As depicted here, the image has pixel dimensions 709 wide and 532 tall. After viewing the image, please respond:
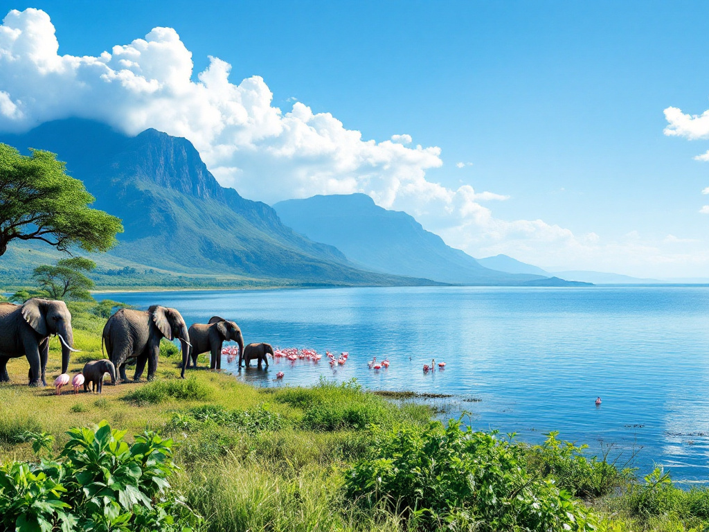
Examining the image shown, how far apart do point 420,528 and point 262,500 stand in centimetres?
206

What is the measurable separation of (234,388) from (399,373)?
14288 millimetres

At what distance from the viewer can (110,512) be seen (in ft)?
12.2

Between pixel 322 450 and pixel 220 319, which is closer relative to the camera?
pixel 322 450

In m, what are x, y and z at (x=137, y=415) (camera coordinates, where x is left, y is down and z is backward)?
(6.52, 4.49, -14.39)

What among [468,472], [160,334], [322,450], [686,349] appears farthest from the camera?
[686,349]

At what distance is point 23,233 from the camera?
89.3 feet

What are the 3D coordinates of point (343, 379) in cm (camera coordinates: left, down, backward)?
(75, 739, -3135)

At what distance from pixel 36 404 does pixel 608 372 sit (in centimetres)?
3315

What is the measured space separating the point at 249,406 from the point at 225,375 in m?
12.1

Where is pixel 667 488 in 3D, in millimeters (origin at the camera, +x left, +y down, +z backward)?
(-6774, 4817, -10513)

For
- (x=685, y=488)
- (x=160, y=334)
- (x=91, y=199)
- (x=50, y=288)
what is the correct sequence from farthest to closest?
(x=50, y=288), (x=91, y=199), (x=160, y=334), (x=685, y=488)

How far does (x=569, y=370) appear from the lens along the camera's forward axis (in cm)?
3381

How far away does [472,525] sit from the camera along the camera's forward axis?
5332mm

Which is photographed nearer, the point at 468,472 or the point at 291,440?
the point at 468,472

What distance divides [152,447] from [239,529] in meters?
1.66

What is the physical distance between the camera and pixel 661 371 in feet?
111

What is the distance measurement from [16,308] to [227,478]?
15520mm

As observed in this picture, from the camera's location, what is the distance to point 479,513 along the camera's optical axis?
566 cm

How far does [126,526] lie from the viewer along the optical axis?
389cm

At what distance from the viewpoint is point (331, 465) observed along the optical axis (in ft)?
24.7

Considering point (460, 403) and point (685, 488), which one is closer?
point (685, 488)

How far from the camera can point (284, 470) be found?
27.7 ft
